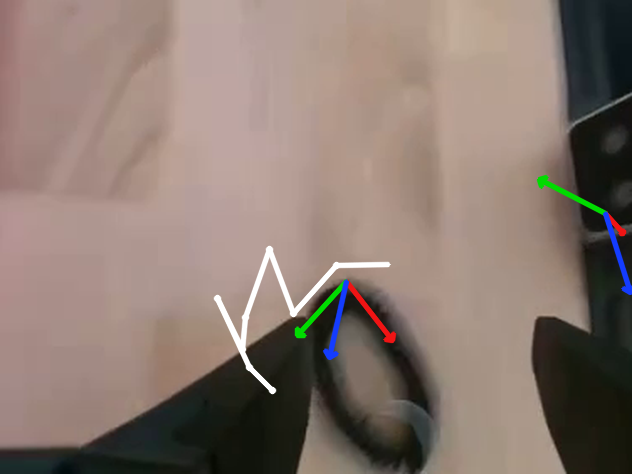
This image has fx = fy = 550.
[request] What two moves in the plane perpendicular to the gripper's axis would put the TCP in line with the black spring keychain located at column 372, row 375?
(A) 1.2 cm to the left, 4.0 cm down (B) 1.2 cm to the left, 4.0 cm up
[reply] (A)
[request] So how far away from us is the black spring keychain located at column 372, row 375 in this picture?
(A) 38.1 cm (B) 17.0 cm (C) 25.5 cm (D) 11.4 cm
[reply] (B)
